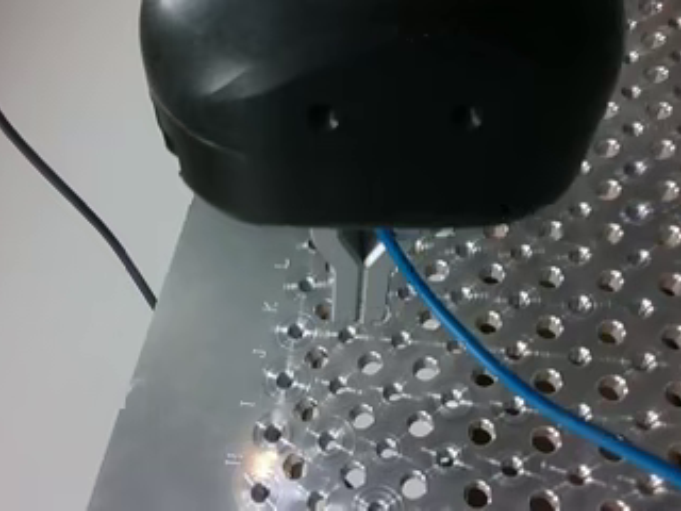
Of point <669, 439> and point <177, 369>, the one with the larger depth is point <177, 369>.
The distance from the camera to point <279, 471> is 8.6 in.
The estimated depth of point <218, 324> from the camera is 10.0 in.
